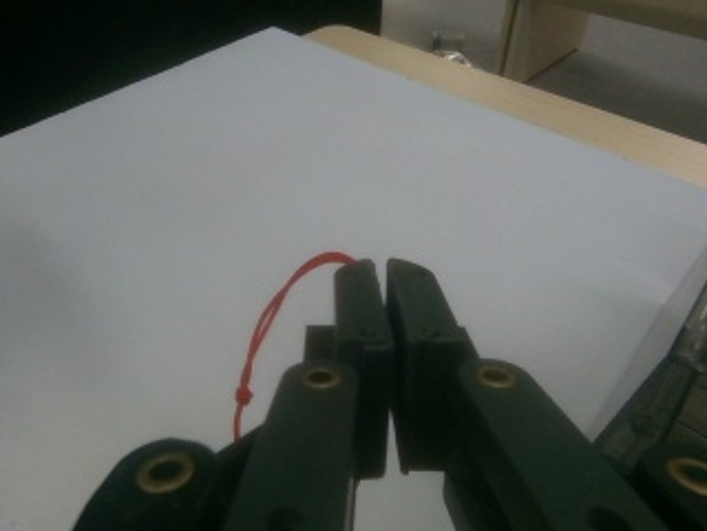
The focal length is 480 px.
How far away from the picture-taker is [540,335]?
0.26 metres

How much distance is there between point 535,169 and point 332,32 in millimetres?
332

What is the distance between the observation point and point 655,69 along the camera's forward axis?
1.80 metres

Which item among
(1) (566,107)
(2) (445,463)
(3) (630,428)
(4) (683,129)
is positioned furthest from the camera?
(4) (683,129)

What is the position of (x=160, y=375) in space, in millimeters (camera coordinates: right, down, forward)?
(-98, 56, 240)

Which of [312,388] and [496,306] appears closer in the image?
[312,388]

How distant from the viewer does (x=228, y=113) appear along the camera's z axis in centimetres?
40.7

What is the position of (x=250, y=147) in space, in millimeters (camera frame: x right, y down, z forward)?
(-81, -93, 375)

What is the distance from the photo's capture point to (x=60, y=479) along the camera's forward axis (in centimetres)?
20.5

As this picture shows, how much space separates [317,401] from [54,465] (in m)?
0.21

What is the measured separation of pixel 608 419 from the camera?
225 millimetres

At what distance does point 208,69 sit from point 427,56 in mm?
228

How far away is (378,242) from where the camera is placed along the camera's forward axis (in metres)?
0.30

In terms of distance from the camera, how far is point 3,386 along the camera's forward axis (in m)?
0.24

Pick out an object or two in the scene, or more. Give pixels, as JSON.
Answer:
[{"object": "thin red string", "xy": [270, 321]}]

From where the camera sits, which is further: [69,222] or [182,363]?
[69,222]

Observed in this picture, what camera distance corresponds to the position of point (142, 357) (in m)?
0.25

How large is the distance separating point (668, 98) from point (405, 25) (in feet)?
3.46
